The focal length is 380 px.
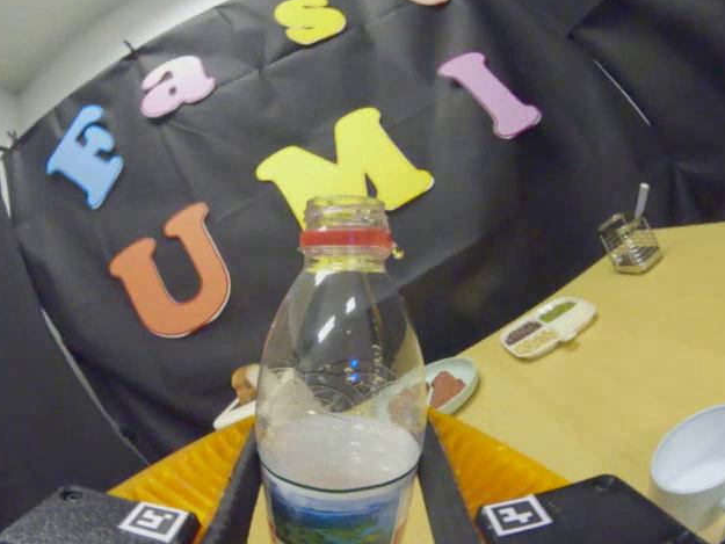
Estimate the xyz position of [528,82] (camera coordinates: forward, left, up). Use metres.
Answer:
(0.843, -0.462, 0.584)

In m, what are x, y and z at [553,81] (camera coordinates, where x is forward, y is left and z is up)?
(0.838, -0.548, 0.604)

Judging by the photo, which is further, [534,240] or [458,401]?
[534,240]

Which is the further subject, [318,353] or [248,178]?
[248,178]

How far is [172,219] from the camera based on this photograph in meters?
0.849

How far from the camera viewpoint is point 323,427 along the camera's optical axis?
0.312ft

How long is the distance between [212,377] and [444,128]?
87.8 centimetres

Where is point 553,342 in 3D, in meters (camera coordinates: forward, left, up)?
(0.517, -0.292, -0.122)

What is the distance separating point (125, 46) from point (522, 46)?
137.6cm

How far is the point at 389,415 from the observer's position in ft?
0.324

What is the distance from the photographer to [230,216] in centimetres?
84.5

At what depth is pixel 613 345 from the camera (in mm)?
415

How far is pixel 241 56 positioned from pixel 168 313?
2.754 feet

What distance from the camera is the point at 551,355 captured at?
1.626ft

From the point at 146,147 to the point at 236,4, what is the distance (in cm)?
65.2

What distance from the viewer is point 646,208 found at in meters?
0.819

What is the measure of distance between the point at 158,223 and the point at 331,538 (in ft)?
3.089

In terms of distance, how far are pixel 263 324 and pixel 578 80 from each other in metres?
1.145

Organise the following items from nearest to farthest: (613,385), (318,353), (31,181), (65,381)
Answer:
(318,353) < (613,385) < (65,381) < (31,181)

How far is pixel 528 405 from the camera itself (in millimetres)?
407

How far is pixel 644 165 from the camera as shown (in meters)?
0.821

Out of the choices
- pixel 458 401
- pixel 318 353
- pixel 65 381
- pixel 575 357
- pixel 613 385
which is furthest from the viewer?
pixel 65 381

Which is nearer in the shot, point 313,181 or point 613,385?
point 613,385
